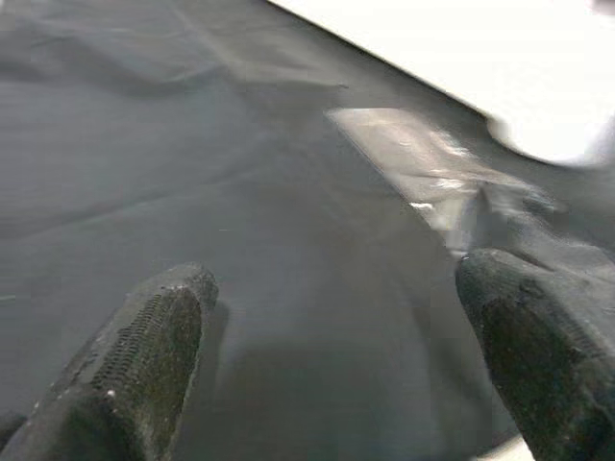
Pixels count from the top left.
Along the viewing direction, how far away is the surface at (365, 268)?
About 0.147 meters.
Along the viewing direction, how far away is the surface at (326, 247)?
About 0.154 meters.
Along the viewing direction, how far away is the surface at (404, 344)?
About 0.125 meters.
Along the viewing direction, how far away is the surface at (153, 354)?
About 0.069 meters.
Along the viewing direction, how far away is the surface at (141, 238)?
About 0.148 meters.
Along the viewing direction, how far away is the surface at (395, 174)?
About 0.189 meters.
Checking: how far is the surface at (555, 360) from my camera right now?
About 0.066 meters.
